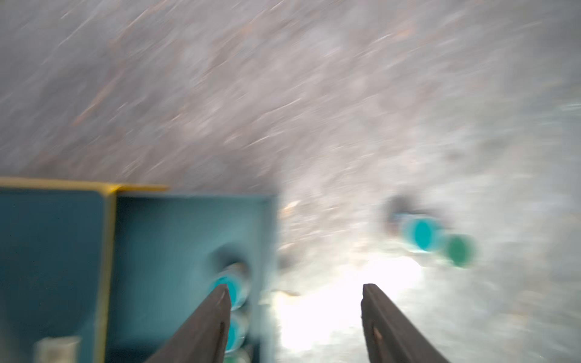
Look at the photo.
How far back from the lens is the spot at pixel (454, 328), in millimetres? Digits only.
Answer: 219
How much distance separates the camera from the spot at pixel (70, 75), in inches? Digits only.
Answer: 10.1
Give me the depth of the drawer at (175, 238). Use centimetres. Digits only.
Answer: 23.6
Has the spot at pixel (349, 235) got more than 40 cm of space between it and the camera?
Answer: nope
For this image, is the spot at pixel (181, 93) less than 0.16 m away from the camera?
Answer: nope
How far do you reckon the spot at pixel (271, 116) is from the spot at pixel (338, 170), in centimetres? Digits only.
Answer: 9.7
